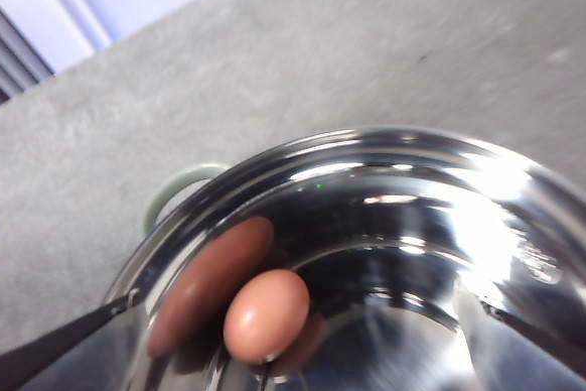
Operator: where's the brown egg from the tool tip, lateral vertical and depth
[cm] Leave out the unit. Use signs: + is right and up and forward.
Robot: [-2.0, -6.0, +8.5]
